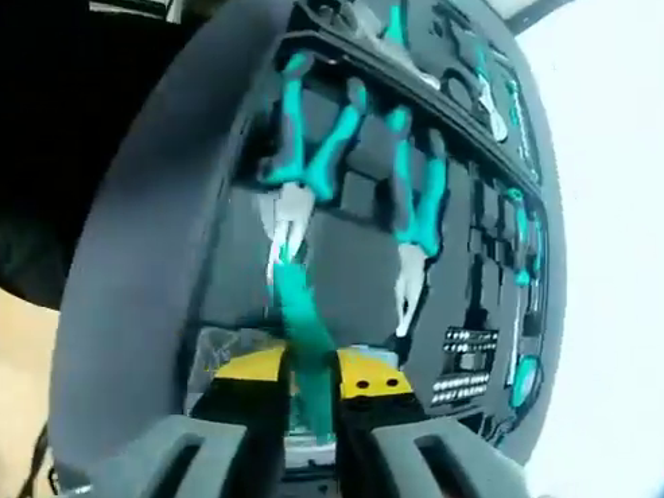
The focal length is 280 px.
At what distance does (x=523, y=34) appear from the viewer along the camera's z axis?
0.575m

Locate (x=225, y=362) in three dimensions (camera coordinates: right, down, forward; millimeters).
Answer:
(-46, 51, 113)

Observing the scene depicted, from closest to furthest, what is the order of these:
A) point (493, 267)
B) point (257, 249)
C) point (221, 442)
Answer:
1. point (221, 442)
2. point (257, 249)
3. point (493, 267)

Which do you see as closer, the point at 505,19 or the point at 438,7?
the point at 438,7

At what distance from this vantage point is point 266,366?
0.303ft

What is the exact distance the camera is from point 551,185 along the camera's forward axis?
39.9cm

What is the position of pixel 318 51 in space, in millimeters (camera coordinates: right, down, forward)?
(-7, -128, 154)

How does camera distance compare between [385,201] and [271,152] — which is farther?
[385,201]

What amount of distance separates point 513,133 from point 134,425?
0.443 m

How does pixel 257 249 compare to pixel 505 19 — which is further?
pixel 505 19

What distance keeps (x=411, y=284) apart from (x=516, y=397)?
0.711 feet

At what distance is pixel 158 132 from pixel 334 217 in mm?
108

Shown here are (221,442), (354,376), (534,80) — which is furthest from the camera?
(534,80)

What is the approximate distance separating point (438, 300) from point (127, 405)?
0.193 meters

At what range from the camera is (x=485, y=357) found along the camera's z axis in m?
0.205

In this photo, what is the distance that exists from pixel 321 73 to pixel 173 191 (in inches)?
4.58

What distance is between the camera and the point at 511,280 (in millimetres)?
233

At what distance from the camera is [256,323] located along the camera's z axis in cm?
12.2

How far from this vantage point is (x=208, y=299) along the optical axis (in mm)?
112

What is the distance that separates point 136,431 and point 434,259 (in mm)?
206

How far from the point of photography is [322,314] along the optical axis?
0.449 feet

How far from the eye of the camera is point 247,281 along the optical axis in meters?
0.122

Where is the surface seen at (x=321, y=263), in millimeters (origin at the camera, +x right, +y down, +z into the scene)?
(-5, 7, 140)
